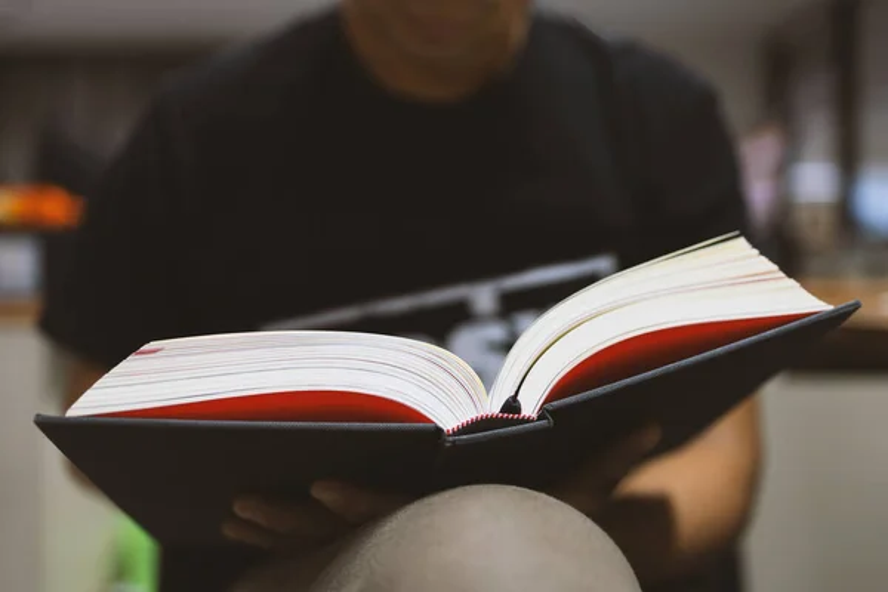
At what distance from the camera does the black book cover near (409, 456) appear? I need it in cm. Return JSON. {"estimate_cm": 49.9}
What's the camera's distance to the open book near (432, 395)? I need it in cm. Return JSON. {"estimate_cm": 50.6}
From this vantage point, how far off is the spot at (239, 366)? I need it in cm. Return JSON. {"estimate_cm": 51.1}
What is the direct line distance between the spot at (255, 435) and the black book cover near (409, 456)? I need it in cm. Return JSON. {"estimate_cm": 6.0}
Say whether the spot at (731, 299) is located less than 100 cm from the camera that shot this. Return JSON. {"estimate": true}
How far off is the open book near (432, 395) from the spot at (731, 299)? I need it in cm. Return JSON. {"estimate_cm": 14.1}
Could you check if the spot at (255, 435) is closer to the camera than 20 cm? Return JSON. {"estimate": false}
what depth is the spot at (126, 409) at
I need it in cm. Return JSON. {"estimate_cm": 49.8}
